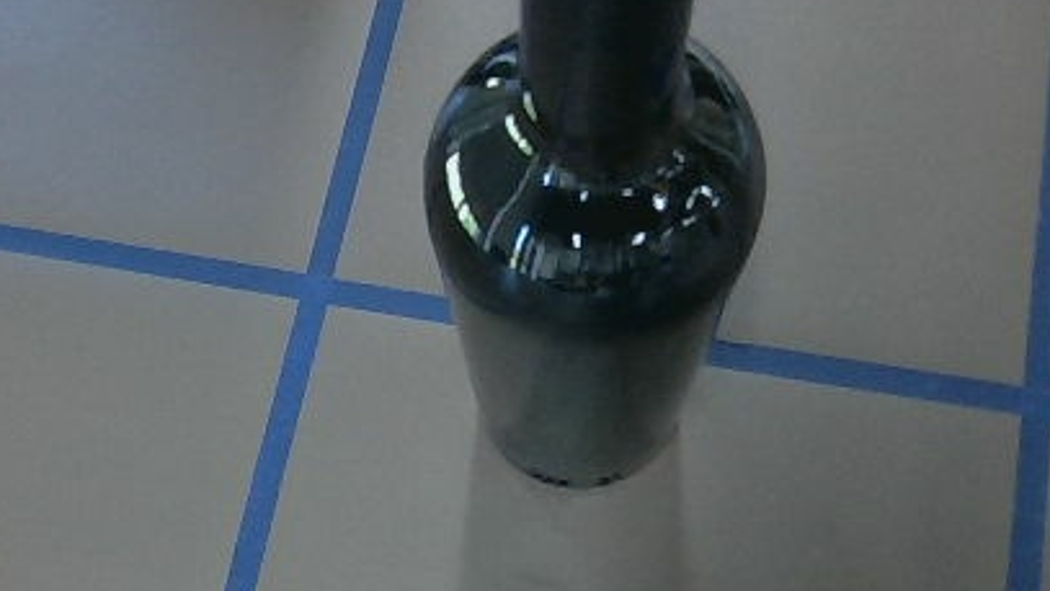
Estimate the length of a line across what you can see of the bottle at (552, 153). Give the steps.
Actual size ≈ 6.9 cm
Edge pixels: (429, 153), (762, 153)
Size in pixels = 762 − 429 = 333 px
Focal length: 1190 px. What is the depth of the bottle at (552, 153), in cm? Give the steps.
Depth = focal length × actual size / size in pixels = 1190 × 6.9 / 333 = 24.7 cm
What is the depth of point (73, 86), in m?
0.449
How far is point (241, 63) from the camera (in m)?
0.445
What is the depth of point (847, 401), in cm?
38.8
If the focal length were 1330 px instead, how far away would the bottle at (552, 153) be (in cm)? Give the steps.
Depth = focal length × actual size / size in pixels = 1330 × 6.9 / 333 = 27.6 cm
